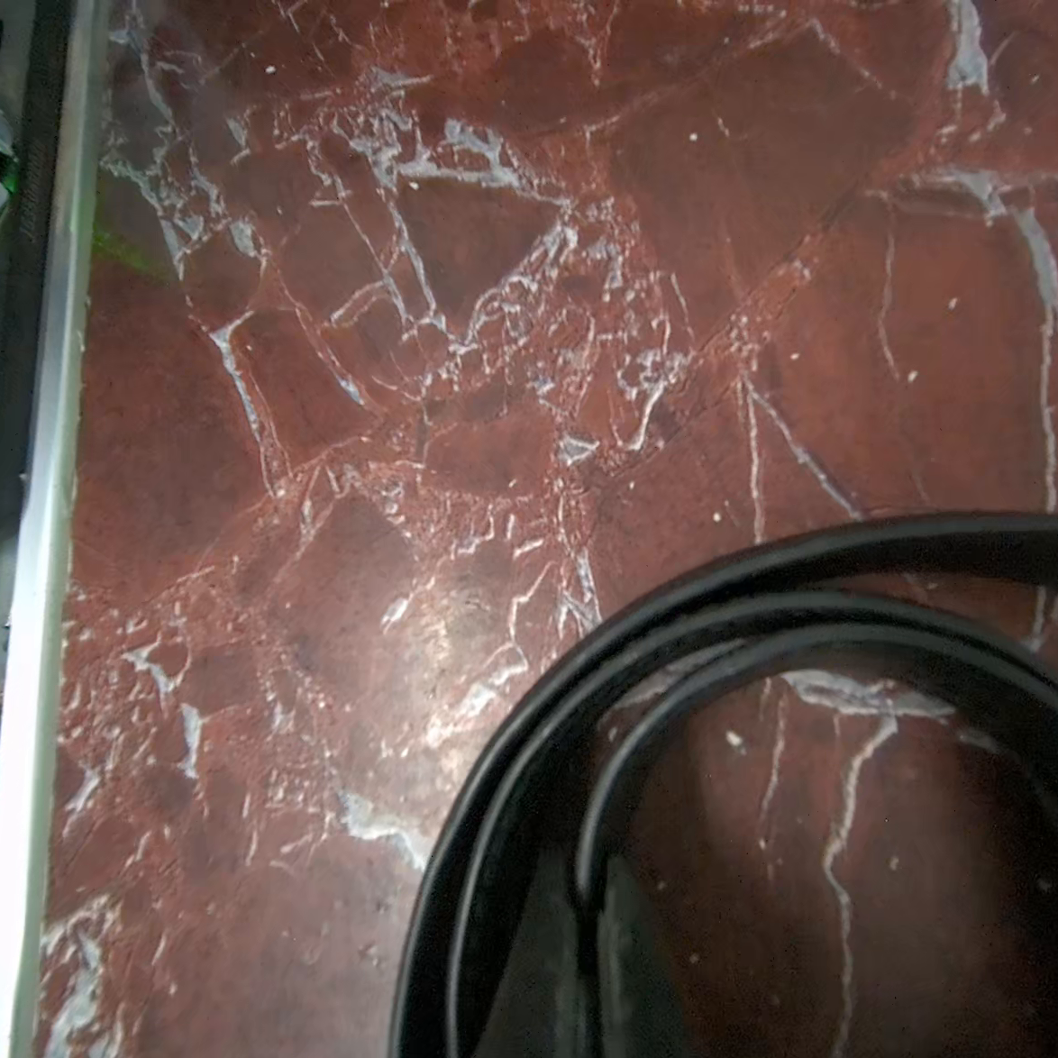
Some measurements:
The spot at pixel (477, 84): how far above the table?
It's 0.0 centimetres up.

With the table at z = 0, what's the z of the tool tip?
I'd estimate 2.1 centimetres.

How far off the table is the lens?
The camera is at 12.5 centimetres.

